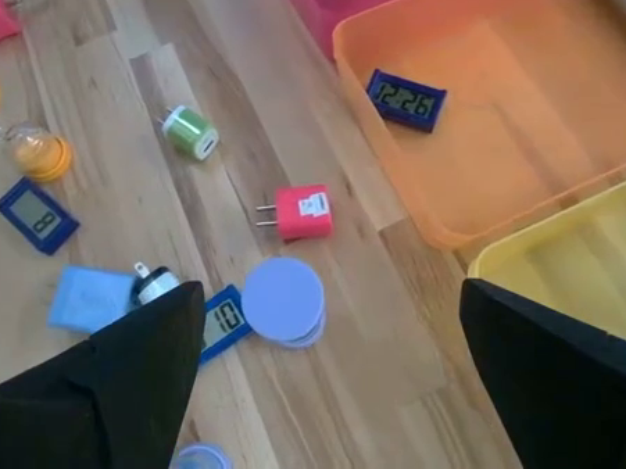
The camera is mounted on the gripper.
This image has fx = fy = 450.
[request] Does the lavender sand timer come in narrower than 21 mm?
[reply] nope
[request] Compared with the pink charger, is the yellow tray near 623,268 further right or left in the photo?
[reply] right
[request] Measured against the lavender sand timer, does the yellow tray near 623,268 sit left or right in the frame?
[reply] right
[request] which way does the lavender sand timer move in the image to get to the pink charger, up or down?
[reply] up
